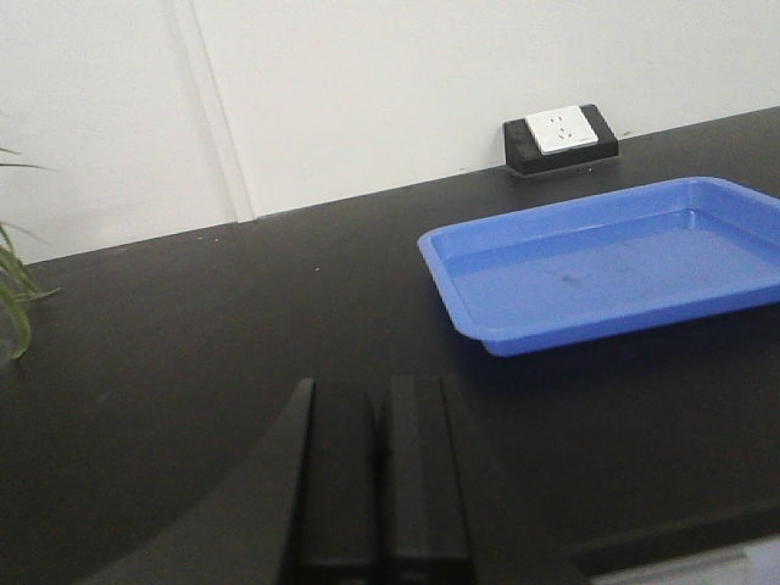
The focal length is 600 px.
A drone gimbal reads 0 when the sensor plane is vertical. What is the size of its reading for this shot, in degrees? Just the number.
24
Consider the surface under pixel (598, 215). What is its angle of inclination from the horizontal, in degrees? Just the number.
71
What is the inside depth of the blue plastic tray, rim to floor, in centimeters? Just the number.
3.1
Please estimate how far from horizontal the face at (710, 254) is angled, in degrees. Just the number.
1
